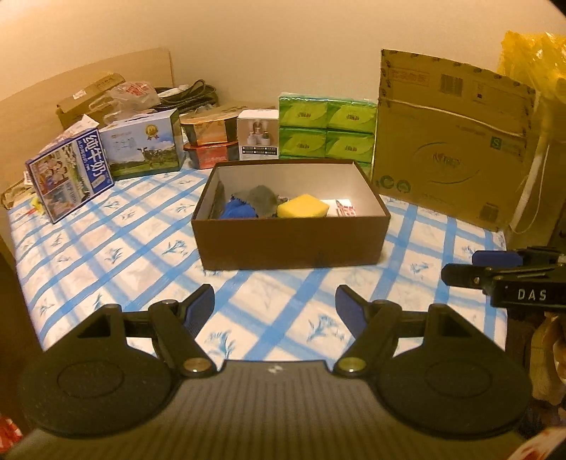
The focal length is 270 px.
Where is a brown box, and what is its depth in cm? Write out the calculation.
Pixel: (274, 241)
Edge pixels: (192, 217), (388, 211)
Apparent span = sqrt((388 - 192)^2 + (217 - 211)^2) = 196 px
Real span ≈ 34.9 cm
Depth = focal length * real span / apparent span = 270 * 34.9 / 196 = 48.1 cm
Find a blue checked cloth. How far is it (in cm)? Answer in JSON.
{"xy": [126, 248], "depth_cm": 54.7}
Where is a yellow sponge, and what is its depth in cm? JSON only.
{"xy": [305, 205], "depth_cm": 57.6}
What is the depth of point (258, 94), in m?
1.36
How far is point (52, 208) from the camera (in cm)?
61.8
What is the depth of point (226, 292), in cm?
45.0
